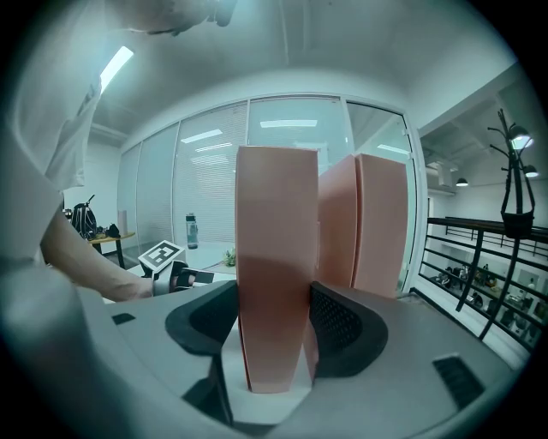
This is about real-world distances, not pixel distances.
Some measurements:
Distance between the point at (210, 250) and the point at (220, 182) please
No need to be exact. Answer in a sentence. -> Taking depth into account, the point at (210, 250) and the point at (220, 182) are 0.8 metres apart.
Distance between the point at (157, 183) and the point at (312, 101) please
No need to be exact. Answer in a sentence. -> Taking depth into account, the point at (157, 183) and the point at (312, 101) are 2.4 metres apart.
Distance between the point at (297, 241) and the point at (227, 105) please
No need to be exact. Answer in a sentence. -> Taking depth into account, the point at (297, 241) and the point at (227, 105) are 2.0 metres apart.
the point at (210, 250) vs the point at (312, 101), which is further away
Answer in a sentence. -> Comparing the point at (312, 101) and the point at (210, 250), the more distant object is the point at (312, 101).
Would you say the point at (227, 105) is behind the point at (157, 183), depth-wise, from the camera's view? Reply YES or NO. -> NO
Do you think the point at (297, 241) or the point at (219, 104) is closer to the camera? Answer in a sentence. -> Comparing how far the point at (297, 241) and the point at (219, 104) are from the camera, the nearer is the point at (297, 241).
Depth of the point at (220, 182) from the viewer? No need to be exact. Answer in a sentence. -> The camera is separated from the point at (220, 182) by 1.4 metres.
